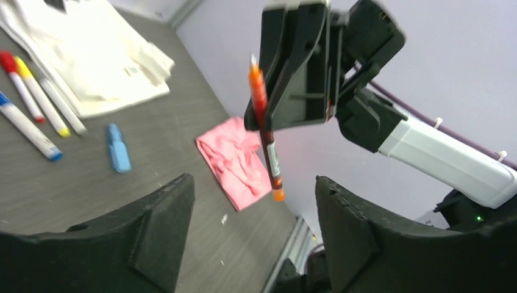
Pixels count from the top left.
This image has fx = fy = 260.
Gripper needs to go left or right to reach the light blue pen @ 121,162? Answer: left
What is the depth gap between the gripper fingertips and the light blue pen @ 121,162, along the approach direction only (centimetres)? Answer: 15.5 cm
